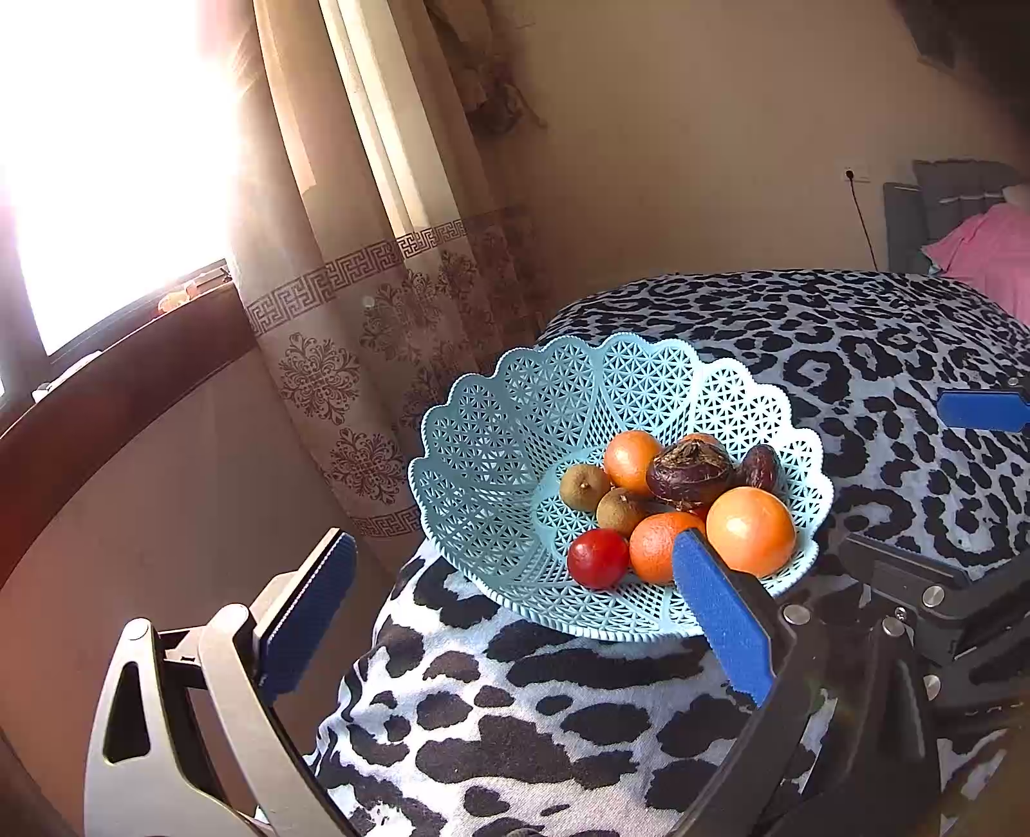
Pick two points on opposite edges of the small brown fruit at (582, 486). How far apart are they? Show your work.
Real span ≈ 2.6 cm
Edges: (569, 507), (597, 466)
Span in pixels = √((597 − 569)² + (507 − 466)²) = 50 px
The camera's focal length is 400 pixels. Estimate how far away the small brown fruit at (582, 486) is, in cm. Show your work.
Distance = focal length × real span ÷ span in pixels = 400 × 2.6 ÷ 50 = 20.8 cm
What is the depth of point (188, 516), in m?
0.383
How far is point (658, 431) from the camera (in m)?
0.260
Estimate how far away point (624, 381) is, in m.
0.275
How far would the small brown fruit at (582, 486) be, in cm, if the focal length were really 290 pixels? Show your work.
Distance = focal length × real span ÷ span in pixels = 290 × 2.6 ÷ 50 = 15.1 cm
